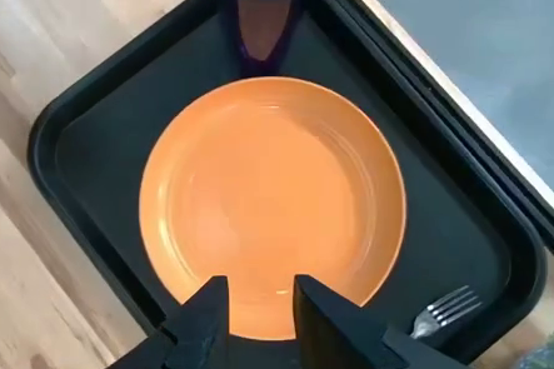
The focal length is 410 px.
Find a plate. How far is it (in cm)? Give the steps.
Pixel: (275, 203)
Edges: (150, 263), (390, 147)
Apparent span = √((390 − 150)² + (263 − 147)²) = 267 px
Physical span ≈ 25.0 cm
Depth = focal length × physical span / apparent span = 410 × 25.0 / 267 = 38.4 cm
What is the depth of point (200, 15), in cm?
43.1
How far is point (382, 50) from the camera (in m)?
0.41
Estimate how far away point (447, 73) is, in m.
1.29
